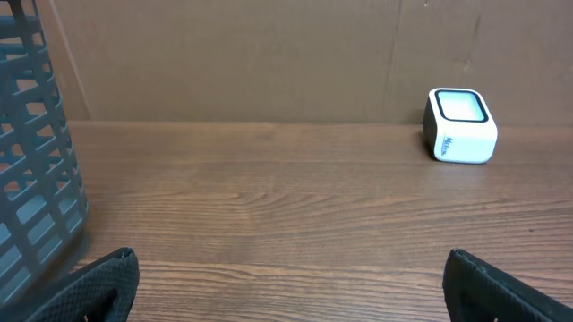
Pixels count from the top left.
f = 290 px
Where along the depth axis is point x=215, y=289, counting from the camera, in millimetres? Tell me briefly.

The distance from the camera to point x=215, y=289 is 278 millimetres.

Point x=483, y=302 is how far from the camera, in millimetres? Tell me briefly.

Point x=483, y=302 has a depth from the camera of 71 millimetres.

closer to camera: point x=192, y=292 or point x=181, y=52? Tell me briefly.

Of point x=192, y=292 and point x=181, y=52, nearest the camera position is point x=192, y=292.

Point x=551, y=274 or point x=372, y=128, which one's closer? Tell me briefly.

Of point x=551, y=274 and point x=372, y=128, the one nearer the lens is point x=551, y=274.

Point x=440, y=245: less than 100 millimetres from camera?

No.

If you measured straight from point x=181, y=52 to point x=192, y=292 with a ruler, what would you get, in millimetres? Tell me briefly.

A straight line from point x=181, y=52 to point x=192, y=292 would be 485 millimetres long.

